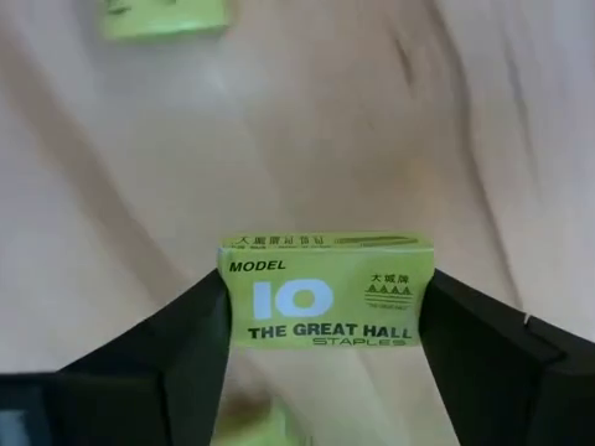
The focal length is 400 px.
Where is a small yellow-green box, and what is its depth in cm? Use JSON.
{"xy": [125, 25], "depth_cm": 10.8}
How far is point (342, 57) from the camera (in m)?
0.110
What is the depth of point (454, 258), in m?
0.132
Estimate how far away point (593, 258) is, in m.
0.130
